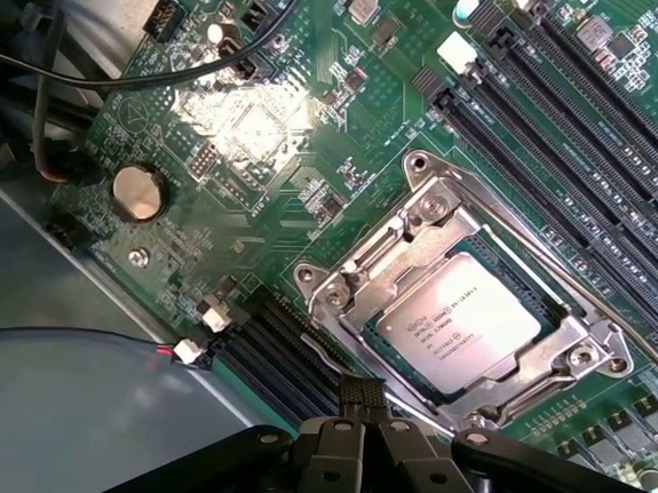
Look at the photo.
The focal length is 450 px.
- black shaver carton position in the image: black shaver carton not visible
- cpu position in the image: (459,319)
- the spot at pixel (657,371) distance from the spot at pixel (375,366): 91 millimeters
